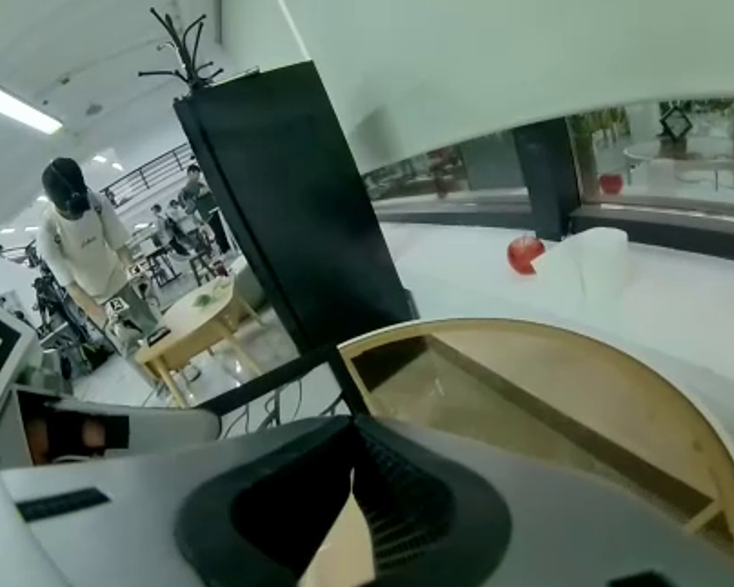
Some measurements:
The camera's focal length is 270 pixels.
Who's closer to the camera, the red knob located at (525, 253) or the point at (289, 89)?
Answer: The red knob located at (525, 253).
is the point at (237, 273) nearer to camera compared to the point at (291, 168)
Yes or no?
Answer: No.
Report the point-to-point distance between the point at (291, 168) and the red knob located at (525, 253). Report lengths in centimetres.
Answer: Roughly 59.8 cm.
dist the point at (406, 39) to the point at (237, 273)? Report lengths in centimetres.
Answer: Roughly 189.4 cm.
